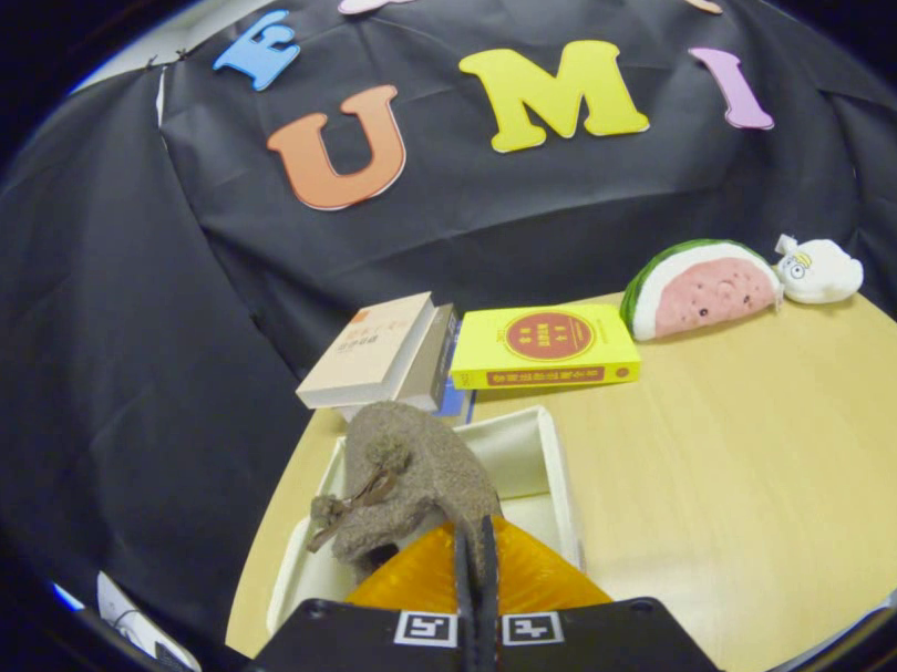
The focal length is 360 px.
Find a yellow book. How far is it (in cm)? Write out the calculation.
Pixel: (545, 345)
Endpoints: (455, 351), (632, 342)
Size in pixels = √((632 − 455)² + (351 − 342)²) = 177 px
Actual size ≈ 26.2 cm
Depth = focal length × actual size / size in pixels = 360 × 26.2 / 177 = 53.3 cm
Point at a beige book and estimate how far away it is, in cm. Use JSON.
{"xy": [373, 349], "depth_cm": 52.9}
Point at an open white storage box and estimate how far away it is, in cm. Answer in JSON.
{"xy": [554, 476], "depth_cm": 21.8}
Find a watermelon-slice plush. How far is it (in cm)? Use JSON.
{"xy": [700, 288], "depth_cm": 47.3}
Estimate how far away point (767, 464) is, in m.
0.288
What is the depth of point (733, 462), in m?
0.313
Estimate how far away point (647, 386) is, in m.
0.468
